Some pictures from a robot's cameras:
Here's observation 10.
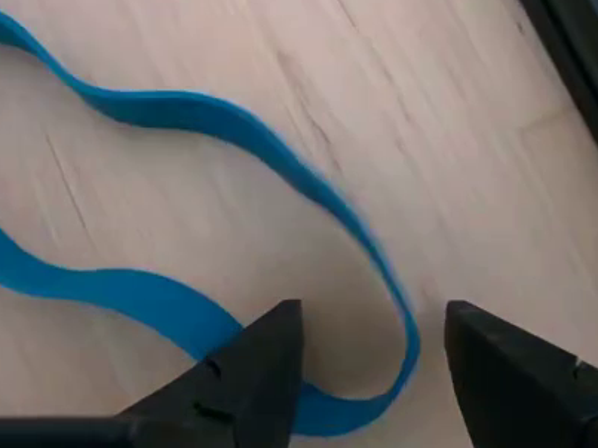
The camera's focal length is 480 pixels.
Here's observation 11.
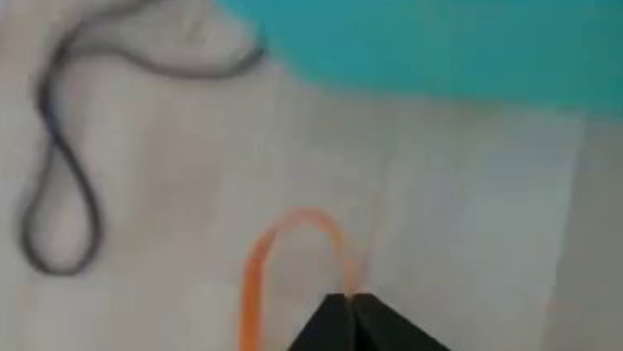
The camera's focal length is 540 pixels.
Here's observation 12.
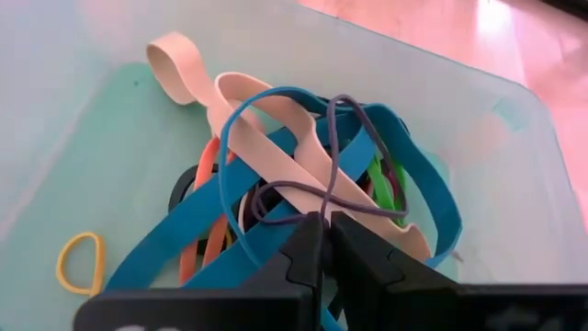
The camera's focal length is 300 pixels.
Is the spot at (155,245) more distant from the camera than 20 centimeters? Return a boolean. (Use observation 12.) False
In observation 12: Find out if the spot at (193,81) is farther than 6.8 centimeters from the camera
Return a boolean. True
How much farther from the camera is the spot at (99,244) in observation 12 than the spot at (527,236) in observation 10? 2.1 centimeters.
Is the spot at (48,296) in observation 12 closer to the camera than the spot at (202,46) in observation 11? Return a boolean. True
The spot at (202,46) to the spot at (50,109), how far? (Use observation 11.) ~5.3 centimeters.
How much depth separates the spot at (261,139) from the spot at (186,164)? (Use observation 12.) ~3.7 centimeters.
